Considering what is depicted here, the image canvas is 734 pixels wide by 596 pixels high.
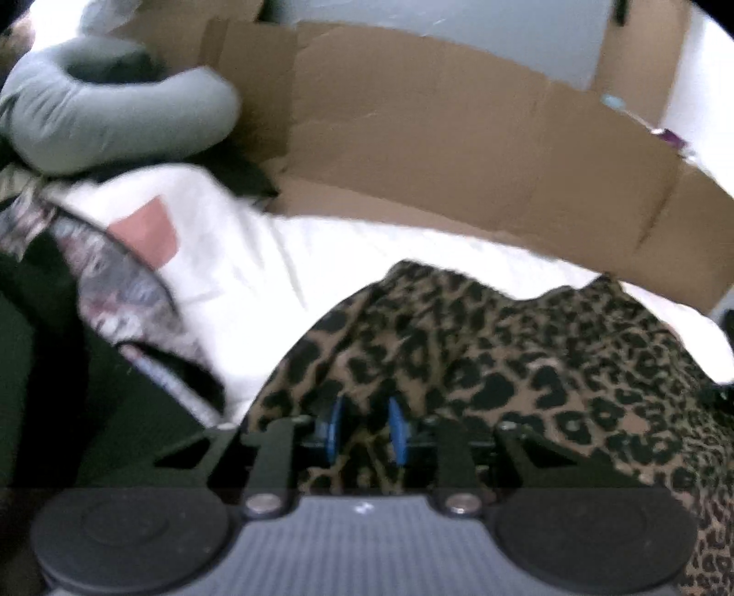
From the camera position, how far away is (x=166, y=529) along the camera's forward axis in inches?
1.71

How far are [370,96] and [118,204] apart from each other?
0.986ft

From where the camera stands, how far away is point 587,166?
0.28m

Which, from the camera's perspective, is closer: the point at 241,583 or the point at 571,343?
the point at 241,583

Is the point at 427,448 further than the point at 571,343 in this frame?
No

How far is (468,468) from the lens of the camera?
0.237ft

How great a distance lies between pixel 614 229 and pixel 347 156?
0.34 metres

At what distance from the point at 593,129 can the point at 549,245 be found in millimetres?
154

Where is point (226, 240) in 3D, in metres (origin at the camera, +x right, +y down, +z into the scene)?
(-0.118, -0.064, 0.262)

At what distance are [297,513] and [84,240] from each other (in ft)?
0.81

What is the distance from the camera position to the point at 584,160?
0.927ft

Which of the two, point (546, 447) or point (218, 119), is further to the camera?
point (218, 119)

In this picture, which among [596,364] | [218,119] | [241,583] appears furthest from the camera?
[218,119]

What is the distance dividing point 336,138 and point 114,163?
274 millimetres

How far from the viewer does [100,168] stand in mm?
235

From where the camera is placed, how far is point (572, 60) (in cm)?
25.6

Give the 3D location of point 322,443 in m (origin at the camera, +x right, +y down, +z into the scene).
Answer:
(-0.013, 0.037, 0.095)

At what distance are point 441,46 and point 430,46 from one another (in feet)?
0.04

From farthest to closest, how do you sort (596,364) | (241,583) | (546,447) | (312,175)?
(312,175) → (596,364) → (546,447) → (241,583)

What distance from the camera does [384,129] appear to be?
36.6 centimetres

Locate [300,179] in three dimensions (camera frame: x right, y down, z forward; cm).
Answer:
(-9.6, -19.4, 44.9)

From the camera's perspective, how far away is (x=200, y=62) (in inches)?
12.99

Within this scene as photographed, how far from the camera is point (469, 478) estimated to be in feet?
0.22
